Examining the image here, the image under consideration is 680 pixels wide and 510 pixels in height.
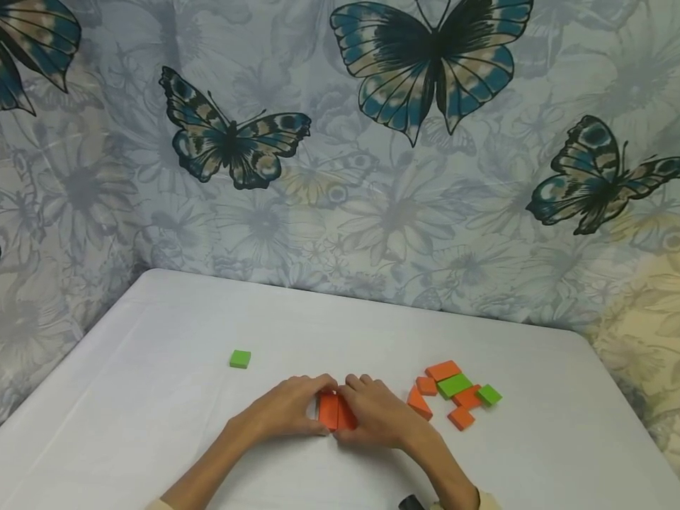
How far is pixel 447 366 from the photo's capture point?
633 mm

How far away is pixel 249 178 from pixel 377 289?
1.234 feet

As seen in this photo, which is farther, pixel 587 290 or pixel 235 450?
pixel 587 290

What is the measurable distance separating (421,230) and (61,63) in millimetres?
644

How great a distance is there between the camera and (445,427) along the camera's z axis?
0.54m

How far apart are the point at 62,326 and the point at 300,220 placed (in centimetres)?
44.9

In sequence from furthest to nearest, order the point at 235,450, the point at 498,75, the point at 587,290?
the point at 587,290 > the point at 498,75 > the point at 235,450

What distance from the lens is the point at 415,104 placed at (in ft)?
1.59

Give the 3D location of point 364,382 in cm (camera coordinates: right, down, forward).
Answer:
(3.8, 22.4, 52.6)

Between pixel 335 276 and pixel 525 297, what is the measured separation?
404 millimetres

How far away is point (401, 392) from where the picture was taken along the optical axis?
1.924ft

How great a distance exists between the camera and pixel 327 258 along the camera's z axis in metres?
0.71

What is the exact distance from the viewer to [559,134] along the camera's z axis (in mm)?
494

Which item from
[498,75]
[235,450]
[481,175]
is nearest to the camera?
[235,450]

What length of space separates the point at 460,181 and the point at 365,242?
20.5 cm

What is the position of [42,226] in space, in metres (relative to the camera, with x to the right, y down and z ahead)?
(-0.445, -0.047, 0.466)

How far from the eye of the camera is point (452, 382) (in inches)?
23.80

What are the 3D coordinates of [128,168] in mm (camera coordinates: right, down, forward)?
(-392, -179, 589)

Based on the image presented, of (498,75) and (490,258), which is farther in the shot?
(490,258)

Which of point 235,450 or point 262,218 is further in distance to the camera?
point 262,218

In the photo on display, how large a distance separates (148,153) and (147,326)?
35.8cm

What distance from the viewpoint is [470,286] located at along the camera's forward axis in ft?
2.35

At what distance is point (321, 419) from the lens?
51.4cm
